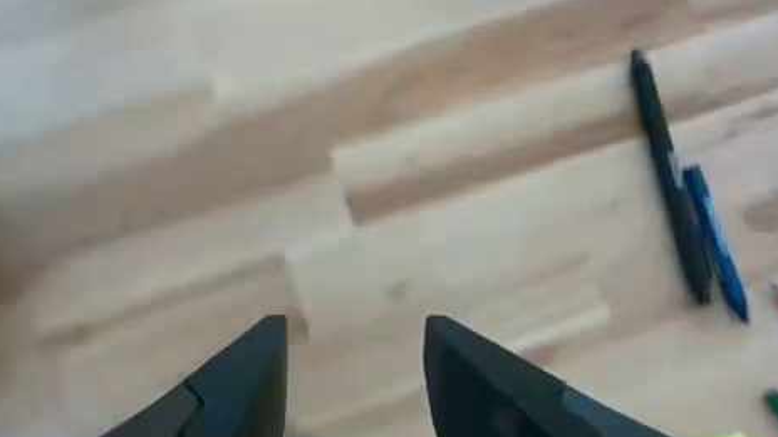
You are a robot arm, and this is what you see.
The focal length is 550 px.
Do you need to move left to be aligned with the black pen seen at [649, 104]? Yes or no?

No

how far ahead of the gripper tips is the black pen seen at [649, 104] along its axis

The black pen seen at [649, 104]: 208 mm.

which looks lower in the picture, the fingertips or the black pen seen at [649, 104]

The fingertips are lower in the picture.

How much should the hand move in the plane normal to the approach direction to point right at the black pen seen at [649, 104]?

Move 172 mm right and 29 mm up.

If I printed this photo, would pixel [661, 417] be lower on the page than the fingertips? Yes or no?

Yes.

